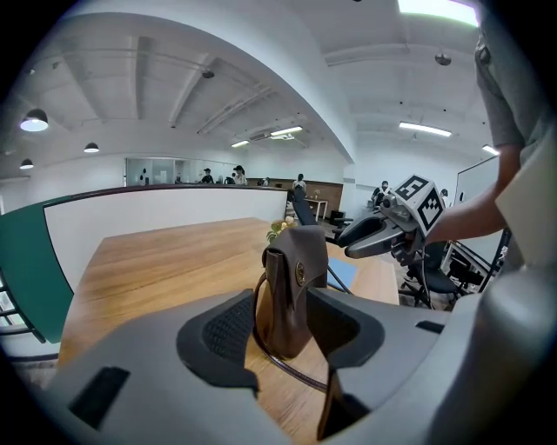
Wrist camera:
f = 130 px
Tell me if pixel [376, 115] is beyond 1 meter from the camera. Answer yes or no.
yes
What's the range from the camera to pixel [218, 106]? (Unit: meters)
3.2
hey which is further back, pixel [210, 241] or pixel [322, 190]
pixel [322, 190]
Find the depth of pixel [366, 197]. (Unit: meters)
3.6
How far is pixel [210, 241] to pixel [322, 190]? (Unit: meters)
4.7
pixel [256, 171] further from lens than pixel [232, 277]
Answer yes or no.
yes
Give an estimate of the distance between pixel [218, 106] and pixel [366, 197]. (Unit: meters)
5.6
What's the straight distance from pixel [232, 277] over to pixel [256, 171]? (Unit: meters)
6.2
